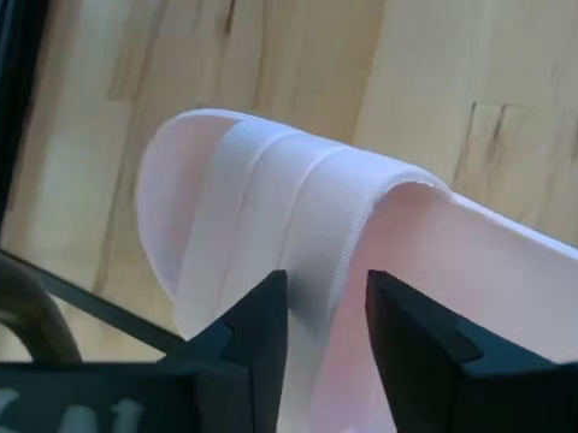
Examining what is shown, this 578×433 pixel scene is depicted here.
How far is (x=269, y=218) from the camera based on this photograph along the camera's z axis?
119mm

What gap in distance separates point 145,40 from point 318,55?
0.350 ft

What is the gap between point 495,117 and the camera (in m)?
0.147

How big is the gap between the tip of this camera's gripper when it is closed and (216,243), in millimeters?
45

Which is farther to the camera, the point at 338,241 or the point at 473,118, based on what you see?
the point at 473,118

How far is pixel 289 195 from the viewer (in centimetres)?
11.6

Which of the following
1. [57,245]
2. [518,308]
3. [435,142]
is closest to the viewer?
[518,308]

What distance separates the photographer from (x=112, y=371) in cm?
3.5

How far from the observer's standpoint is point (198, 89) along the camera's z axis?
0.203 metres

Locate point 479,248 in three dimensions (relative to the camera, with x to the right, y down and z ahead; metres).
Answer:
(0.070, 0.012, 0.141)

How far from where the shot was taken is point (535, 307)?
132mm

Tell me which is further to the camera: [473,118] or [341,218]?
[473,118]

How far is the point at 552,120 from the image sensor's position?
139mm

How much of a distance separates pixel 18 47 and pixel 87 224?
0.423ft

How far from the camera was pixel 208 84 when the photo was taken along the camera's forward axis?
0.201m

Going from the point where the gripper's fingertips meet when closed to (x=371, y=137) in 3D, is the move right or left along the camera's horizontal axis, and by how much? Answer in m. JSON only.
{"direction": "right", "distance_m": 0.023}

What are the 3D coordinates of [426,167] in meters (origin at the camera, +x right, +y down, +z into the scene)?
(0.056, -0.020, 0.156)

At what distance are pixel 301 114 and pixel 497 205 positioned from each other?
0.091 metres

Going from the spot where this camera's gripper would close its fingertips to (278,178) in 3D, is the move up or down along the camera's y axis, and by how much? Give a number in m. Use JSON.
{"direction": "up", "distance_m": 0.032}

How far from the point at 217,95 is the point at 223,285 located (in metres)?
0.109

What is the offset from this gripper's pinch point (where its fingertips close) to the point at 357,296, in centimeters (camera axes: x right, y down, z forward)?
(1.1, 0.7, 2.1)

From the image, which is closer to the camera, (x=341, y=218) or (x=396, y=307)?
(x=396, y=307)

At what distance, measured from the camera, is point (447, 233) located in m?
0.146

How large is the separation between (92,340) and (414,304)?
0.679 ft

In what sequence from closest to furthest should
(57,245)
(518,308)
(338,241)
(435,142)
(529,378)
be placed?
1. (529,378)
2. (338,241)
3. (518,308)
4. (435,142)
5. (57,245)

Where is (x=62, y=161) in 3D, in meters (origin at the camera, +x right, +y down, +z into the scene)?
(-0.141, -0.034, 0.242)

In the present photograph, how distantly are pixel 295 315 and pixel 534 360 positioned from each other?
5.9 centimetres
